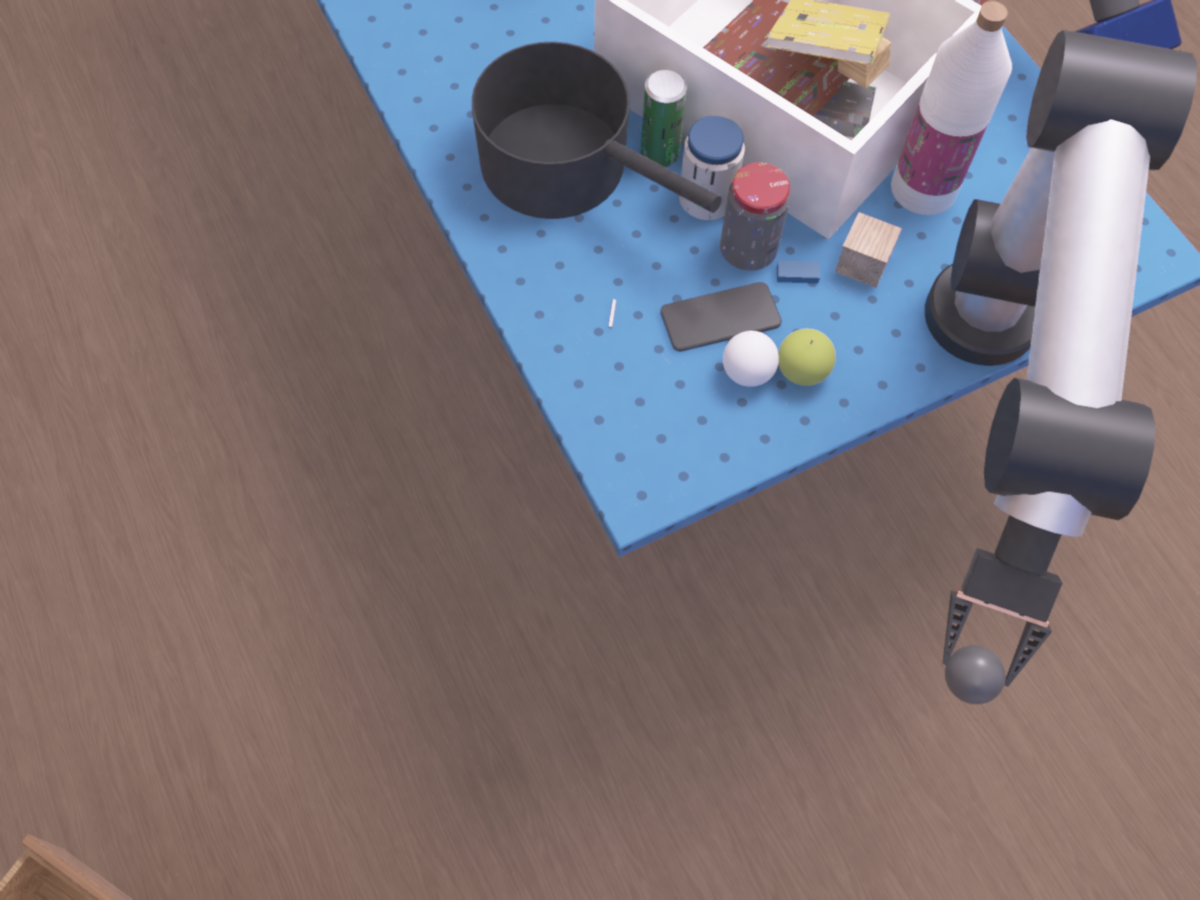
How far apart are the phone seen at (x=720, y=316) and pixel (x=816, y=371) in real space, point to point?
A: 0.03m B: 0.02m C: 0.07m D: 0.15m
D
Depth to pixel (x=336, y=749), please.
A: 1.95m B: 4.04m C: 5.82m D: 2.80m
A
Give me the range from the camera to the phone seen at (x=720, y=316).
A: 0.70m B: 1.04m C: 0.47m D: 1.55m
D
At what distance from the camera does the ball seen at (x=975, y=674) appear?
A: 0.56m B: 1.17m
B
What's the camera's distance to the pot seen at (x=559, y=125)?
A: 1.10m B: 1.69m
B
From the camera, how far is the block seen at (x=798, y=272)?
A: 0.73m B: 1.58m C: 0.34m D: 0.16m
B
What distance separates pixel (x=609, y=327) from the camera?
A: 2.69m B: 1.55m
B
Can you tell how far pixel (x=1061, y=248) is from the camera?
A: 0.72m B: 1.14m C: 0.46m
B
